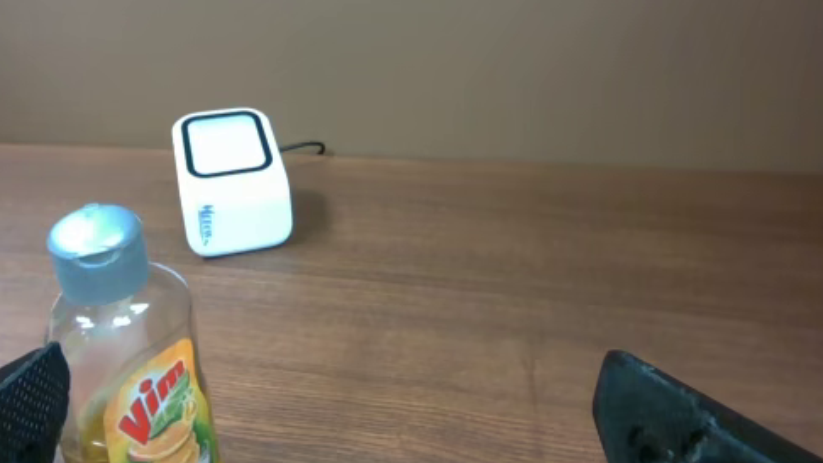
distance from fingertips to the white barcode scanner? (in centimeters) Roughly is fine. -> 38
